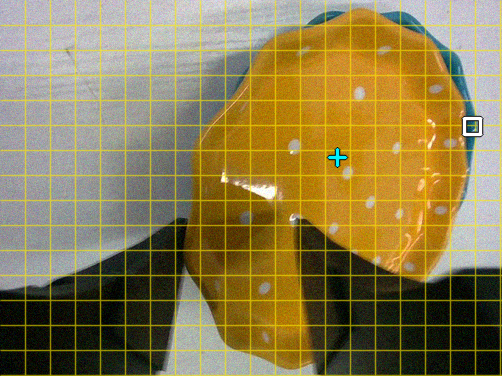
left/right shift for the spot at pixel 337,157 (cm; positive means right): +5
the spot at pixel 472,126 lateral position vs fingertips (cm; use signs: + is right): +15
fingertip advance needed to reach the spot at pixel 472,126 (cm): 8
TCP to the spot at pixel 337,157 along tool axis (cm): 4
